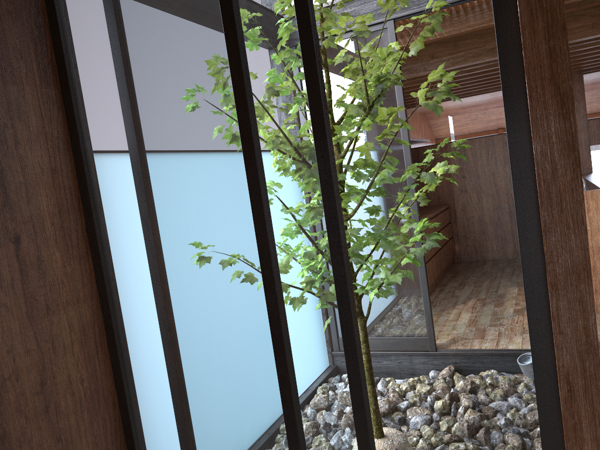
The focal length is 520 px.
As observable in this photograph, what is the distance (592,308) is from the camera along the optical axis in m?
1.28

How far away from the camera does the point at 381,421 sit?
2.76 meters

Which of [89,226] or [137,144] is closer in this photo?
[137,144]

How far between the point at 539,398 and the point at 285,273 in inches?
32.6

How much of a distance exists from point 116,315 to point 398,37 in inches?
132

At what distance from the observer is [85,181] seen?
1925 mm

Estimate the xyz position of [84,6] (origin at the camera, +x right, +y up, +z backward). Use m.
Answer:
(-0.79, 0.78, -1.83)

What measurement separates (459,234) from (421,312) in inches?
131

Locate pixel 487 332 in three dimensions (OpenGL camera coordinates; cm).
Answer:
(133, -78, -387)

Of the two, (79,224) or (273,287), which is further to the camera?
(79,224)

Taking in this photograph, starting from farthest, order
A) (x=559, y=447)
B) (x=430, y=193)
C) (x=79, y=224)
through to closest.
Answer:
1. (x=430, y=193)
2. (x=79, y=224)
3. (x=559, y=447)

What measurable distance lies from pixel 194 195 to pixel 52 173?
0.54 m

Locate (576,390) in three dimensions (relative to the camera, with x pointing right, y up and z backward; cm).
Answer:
(68, -41, -132)

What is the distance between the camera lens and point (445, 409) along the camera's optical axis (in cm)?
303

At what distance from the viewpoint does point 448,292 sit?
5251 mm

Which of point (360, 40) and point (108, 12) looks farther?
point (360, 40)

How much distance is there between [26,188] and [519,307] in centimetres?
386

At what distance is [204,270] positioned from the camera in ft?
5.85

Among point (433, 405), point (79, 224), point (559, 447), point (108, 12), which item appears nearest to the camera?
point (559, 447)

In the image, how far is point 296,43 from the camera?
1585 mm

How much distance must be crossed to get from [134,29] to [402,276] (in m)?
1.48

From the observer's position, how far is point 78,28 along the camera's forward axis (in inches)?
73.2

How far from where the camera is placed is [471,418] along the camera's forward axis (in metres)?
2.77
